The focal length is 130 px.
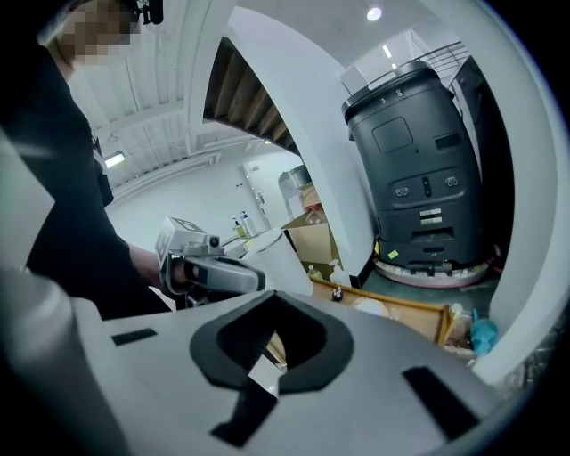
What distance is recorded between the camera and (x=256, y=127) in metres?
2.039

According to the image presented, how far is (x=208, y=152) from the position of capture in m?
2.581

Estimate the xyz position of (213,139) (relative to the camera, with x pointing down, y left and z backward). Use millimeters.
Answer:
(-1819, 1350, -2314)

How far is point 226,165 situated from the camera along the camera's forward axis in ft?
10.281

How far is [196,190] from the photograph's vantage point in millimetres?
2788

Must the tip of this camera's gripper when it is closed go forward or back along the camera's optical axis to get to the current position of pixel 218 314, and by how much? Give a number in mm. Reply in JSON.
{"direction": "back", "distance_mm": 42}

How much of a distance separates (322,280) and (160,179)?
11.524ft

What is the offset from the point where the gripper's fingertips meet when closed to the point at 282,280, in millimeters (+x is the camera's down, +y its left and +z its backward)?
(116, -18, -314)

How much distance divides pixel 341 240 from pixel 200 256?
74.3 centimetres

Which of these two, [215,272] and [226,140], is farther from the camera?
[226,140]

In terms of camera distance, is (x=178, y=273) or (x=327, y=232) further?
(x=327, y=232)

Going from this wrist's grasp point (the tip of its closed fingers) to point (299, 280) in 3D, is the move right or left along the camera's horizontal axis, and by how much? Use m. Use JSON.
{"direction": "right", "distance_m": 0.077}

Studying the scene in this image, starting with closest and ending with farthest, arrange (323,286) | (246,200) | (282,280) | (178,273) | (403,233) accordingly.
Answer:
1. (178,273)
2. (282,280)
3. (323,286)
4. (403,233)
5. (246,200)

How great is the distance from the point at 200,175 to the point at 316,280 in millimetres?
3422

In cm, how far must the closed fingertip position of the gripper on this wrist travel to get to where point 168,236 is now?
16.3

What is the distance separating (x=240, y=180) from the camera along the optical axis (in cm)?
328.4

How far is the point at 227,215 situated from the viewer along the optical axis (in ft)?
10.116

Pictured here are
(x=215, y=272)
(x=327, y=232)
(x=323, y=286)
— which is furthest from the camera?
(x=327, y=232)

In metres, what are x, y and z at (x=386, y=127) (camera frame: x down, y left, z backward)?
(-0.428, -0.455, -0.405)

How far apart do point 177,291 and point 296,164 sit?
14.252 feet

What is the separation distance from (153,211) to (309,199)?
3205mm

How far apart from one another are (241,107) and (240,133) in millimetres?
1052

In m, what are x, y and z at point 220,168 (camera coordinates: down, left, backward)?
(-1.483, 1.469, -3.062)

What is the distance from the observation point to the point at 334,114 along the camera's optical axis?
0.780m

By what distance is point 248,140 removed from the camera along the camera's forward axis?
2.801m

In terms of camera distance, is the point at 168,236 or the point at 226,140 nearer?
the point at 168,236

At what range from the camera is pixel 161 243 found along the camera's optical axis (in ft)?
0.555
